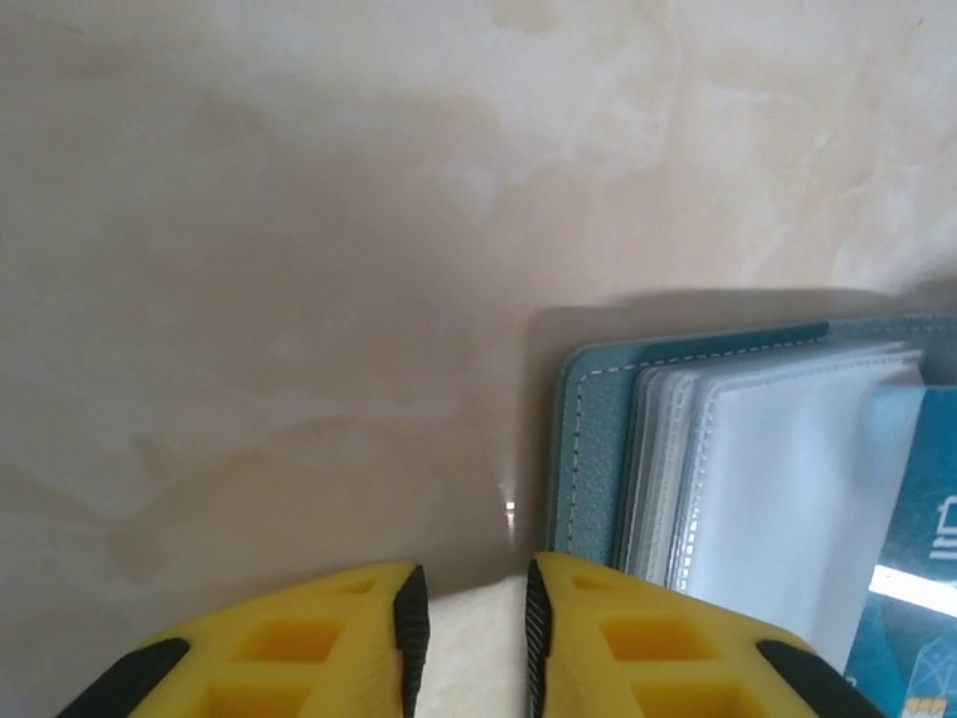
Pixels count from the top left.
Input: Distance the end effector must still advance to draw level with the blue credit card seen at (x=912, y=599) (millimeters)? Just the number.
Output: 21
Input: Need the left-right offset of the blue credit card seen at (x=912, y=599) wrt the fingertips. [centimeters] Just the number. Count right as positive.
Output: +9.3
